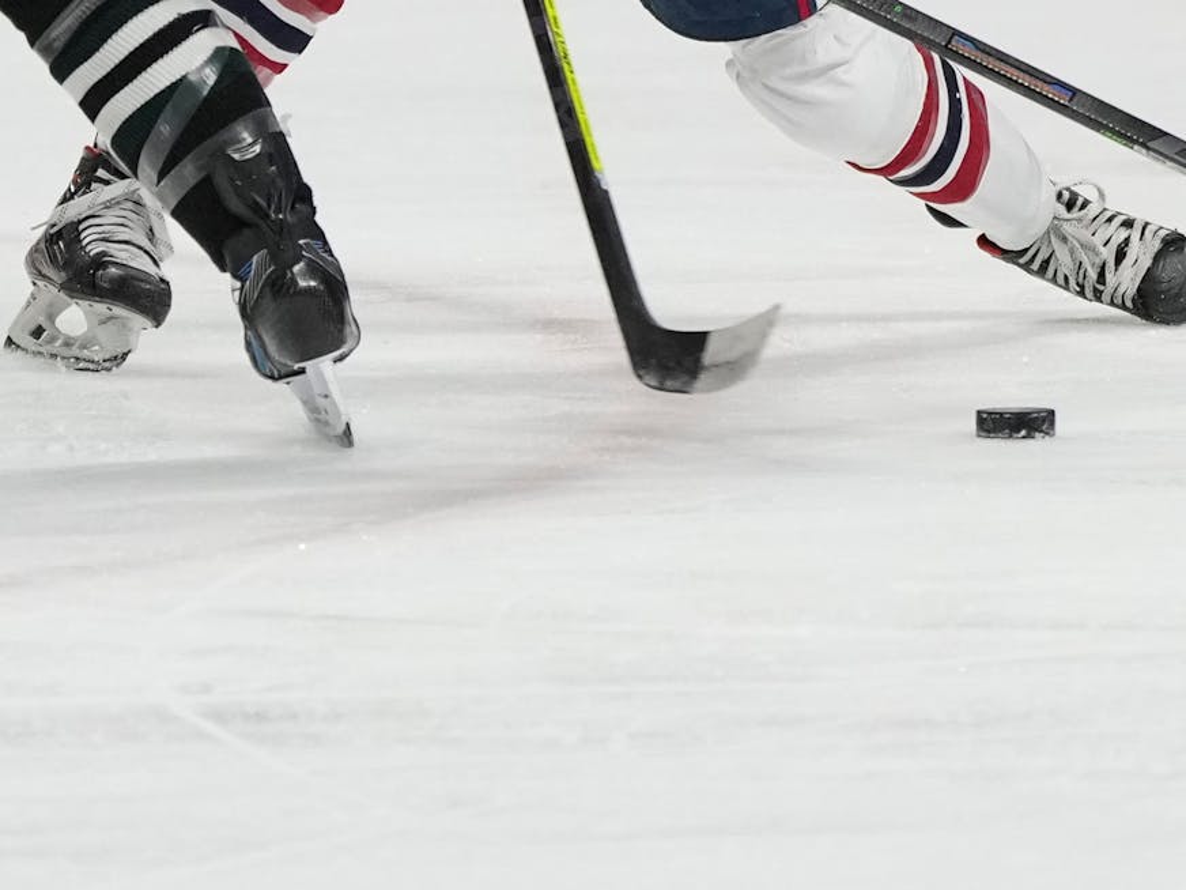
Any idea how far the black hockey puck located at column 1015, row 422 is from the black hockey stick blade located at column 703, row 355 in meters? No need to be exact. Approximately 0.4 m.
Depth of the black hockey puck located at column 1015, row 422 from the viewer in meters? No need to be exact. Approximately 3.1 m.
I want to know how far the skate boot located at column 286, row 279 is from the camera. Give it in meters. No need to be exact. Approximately 2.9 m.
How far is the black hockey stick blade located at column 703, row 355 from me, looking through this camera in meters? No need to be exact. Approximately 3.3 m.
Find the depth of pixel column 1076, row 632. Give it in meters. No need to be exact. Approximately 2.5 m.
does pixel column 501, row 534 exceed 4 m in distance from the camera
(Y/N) N.
